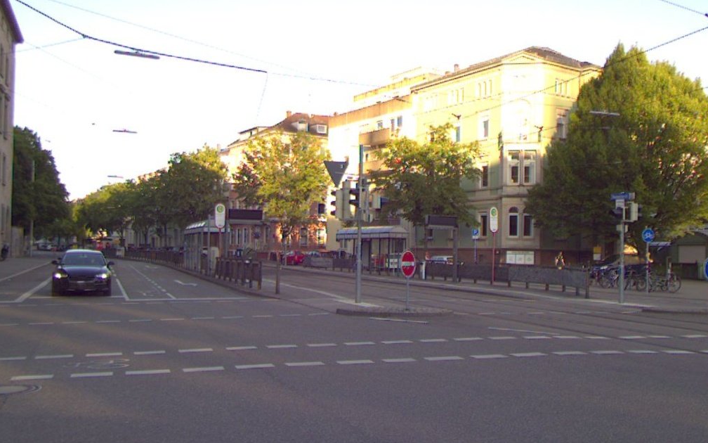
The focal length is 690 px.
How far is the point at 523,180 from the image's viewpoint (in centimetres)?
5343

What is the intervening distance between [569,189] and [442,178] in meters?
10.5

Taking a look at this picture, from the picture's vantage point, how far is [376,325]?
13.2 meters

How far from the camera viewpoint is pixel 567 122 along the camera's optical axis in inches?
1905

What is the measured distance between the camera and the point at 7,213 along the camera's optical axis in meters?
63.3

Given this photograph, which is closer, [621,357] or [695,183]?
[621,357]

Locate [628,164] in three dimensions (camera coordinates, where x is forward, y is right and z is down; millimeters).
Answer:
(50025, 19469, -3882)

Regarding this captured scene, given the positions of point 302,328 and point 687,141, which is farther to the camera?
point 687,141

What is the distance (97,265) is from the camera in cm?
2212

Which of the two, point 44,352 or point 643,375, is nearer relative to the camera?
point 643,375

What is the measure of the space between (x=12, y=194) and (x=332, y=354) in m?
72.9

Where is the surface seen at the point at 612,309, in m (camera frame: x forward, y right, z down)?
(18.09, 6.65, 2.20)

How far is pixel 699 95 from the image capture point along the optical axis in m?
45.9

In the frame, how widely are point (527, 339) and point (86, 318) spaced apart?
28.9 ft

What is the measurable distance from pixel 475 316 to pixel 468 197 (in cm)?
4355

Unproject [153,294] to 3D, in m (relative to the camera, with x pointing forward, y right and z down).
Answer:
(20.25, -5.95, 2.09)

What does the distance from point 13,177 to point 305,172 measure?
104 ft

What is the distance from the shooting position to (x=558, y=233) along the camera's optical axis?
55.9 metres

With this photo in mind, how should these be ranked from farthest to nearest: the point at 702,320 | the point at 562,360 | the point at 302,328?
the point at 702,320 > the point at 302,328 > the point at 562,360

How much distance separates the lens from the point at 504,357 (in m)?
9.50

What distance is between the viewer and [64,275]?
71.5 ft

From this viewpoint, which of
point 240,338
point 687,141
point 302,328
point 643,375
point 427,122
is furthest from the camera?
point 427,122

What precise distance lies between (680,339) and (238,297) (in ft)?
37.2
